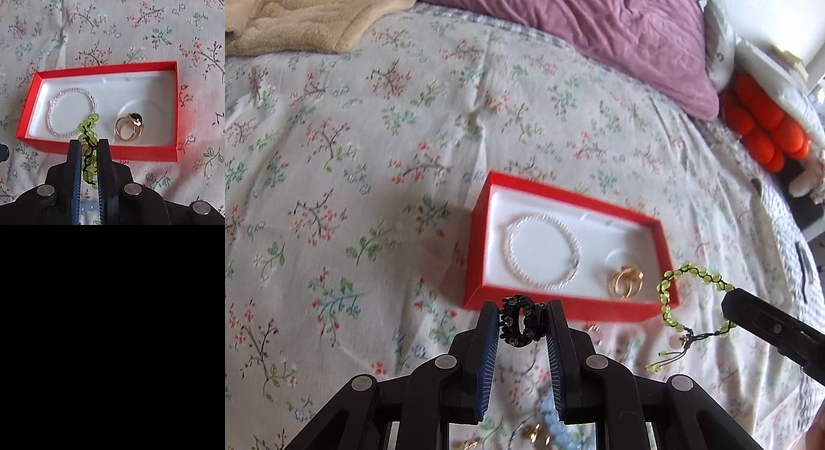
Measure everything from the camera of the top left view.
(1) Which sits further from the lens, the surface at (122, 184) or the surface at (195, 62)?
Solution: the surface at (195, 62)
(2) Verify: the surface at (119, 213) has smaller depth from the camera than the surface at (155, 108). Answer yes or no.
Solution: yes
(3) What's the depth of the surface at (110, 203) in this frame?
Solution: 3.0 inches
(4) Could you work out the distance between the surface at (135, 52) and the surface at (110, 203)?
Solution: 10.1 inches
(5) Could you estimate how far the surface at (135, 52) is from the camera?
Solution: 12.0 inches
